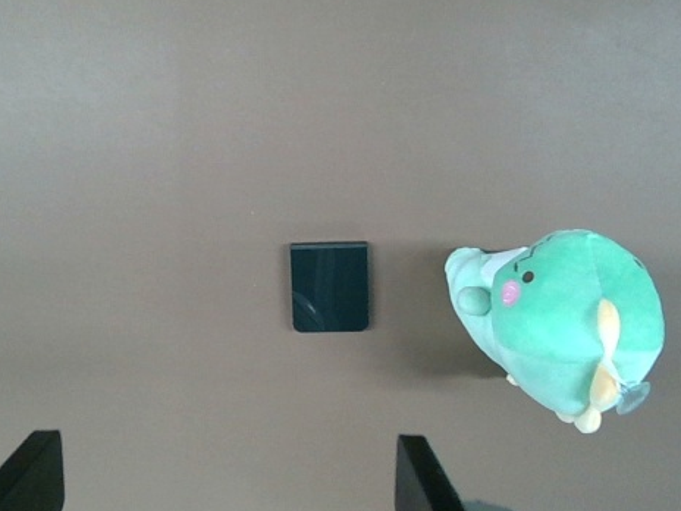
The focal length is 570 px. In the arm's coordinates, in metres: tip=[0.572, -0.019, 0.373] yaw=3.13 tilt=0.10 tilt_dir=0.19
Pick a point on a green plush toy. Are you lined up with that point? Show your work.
Green plush toy: at (564, 309)
Going straight down, the gripper lands at: (296, 251)
Offset right in the picture ≈ 0.174 m
Offset up in the picture ≈ -0.010 m
Picture right, in the arm's axes = (cos(yaw), sin(yaw)) = (cos(3.13), sin(3.13)) = (-1.000, 0.012)
Picture up, in the arm's axes = (-sin(yaw), cos(yaw)) = (-0.012, -1.000)
Move = offset right × picture right + offset up × picture up = 0.174 × (-1.000, 0.012) + (-0.010) × (-0.012, -1.000) = (-0.174, 0.012) m
Target = tip + move = (0.572, -0.019) + (-0.174, 0.012) = (0.398, -0.007) m
Distance to move = √((-0.174)² + 0.012²) = 0.174 m
Lined up (within 0.02 m)? 0.174 ≥ 0.02, so no
